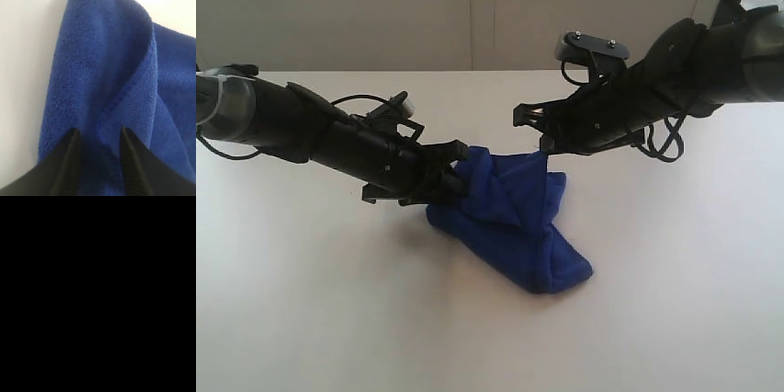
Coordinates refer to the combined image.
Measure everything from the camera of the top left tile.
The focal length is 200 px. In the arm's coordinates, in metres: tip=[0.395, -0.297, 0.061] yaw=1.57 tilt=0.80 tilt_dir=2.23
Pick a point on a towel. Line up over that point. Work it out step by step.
Towel: at (102, 61)
Where the gripper would land: (96, 141)
Offset right in the picture ≈ 0.004 m
Offset up in the picture ≈ 0.050 m
Picture right, in the arm's axes = (cos(yaw), sin(yaw)) = (cos(1.57), sin(1.57)) = (0.001, 1.000)
Picture up, in the arm's axes = (-sin(yaw), cos(yaw)) = (-1.000, 0.001)
Move = offset right × picture right + offset up × picture up = 0.004 × (0.001, 1.000) + 0.050 × (-1.000, 0.001) = (-0.050, 0.004) m
New position = tip + move = (0.395, -0.297) + (-0.050, 0.004) = (0.345, -0.293) m
Length of the move = √((-0.050)² + 0.004²) = 0.050 m
Lined up to begin with (within 0.02 m)? 0.050 ≥ 0.02, so no
